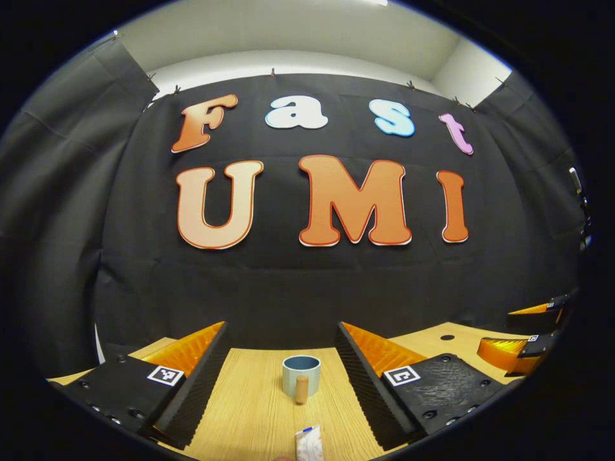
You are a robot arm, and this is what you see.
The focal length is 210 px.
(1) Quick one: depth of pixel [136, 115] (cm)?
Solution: about 59.8 cm
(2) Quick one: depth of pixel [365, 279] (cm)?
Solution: about 60.5 cm
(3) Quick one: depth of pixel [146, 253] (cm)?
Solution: about 55.6 cm
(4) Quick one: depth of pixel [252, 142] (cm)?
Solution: about 61.7 cm
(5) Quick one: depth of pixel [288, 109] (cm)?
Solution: about 65.3 cm
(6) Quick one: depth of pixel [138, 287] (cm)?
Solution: about 52.7 cm
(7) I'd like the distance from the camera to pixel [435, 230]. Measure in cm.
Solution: about 64.4 cm
